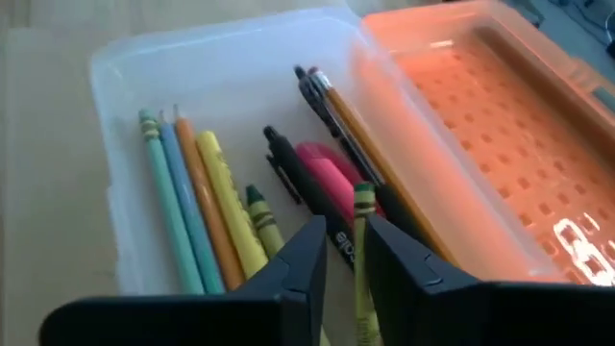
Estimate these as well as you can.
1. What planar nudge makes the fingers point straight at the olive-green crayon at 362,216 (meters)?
Shift it 0.005 meters right and 0.007 meters up.
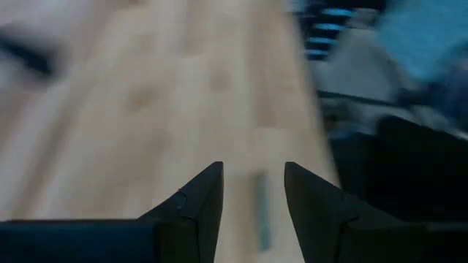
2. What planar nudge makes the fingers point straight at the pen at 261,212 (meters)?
Shift it 0.018 meters right and 0.114 meters down.
